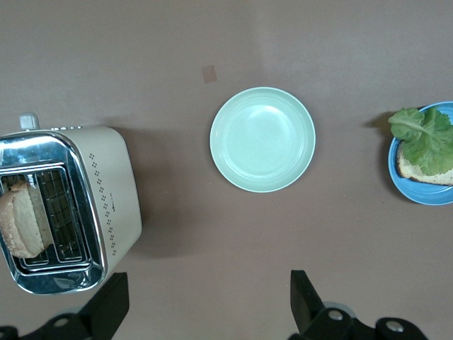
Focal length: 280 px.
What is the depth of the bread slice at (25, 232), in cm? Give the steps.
Real size ~ 10.3 cm
Endpoints: (13, 186), (33, 258)
Size in pixels = sqrt((33 - 13)**2 + (258 - 186)**2) = 75 px
Depth = focal length * real size / size in pixels = 280 * 10.3 / 75 = 38.5 cm
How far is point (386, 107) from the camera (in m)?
0.525
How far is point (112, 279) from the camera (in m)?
0.137
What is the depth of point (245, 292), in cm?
61.3
